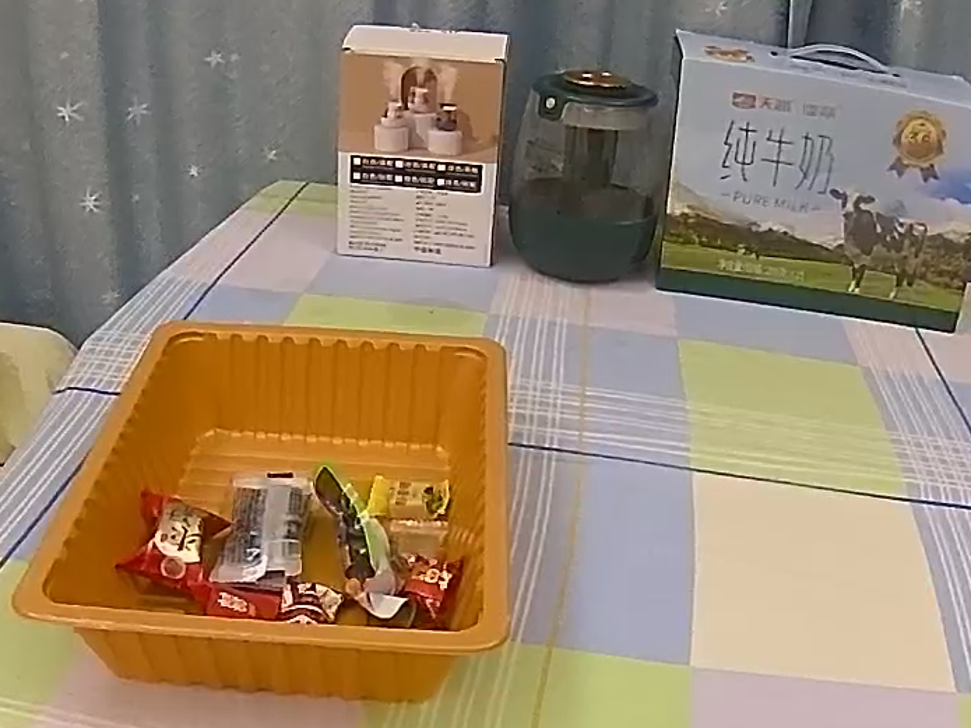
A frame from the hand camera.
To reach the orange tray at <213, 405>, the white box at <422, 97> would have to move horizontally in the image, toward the left.
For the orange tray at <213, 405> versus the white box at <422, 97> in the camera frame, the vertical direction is down.
